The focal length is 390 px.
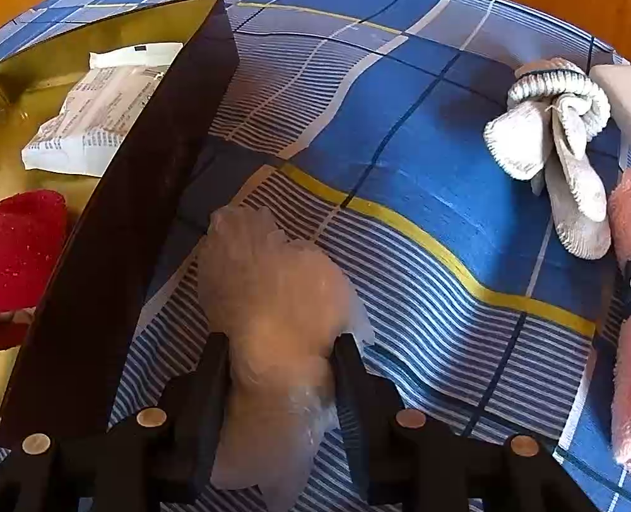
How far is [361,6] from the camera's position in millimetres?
271

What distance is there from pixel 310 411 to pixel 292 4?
1.032 feet

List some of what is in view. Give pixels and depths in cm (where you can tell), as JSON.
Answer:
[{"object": "crumpled clear plastic wad", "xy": [276, 293]}, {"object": "tray wall", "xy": [137, 205], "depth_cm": 13.8}]

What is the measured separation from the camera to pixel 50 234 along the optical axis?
0.150 m

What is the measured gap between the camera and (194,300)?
146 millimetres

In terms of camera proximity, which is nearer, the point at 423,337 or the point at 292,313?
the point at 292,313

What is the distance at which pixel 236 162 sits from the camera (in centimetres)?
18.3

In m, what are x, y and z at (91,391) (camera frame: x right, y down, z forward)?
(-0.077, 0.048, 0.113)

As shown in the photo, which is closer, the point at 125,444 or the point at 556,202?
the point at 125,444

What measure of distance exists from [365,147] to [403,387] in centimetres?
10.9

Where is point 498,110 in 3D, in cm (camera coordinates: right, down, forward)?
(10.4, -8.0, 19.1)

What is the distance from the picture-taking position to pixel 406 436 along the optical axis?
0.238 feet

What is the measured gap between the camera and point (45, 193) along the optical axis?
168mm

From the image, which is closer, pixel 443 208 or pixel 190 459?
pixel 190 459

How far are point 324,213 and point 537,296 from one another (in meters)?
0.094

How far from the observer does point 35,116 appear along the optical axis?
24.9 cm

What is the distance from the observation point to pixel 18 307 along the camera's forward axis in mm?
121

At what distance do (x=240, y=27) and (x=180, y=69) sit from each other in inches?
5.69
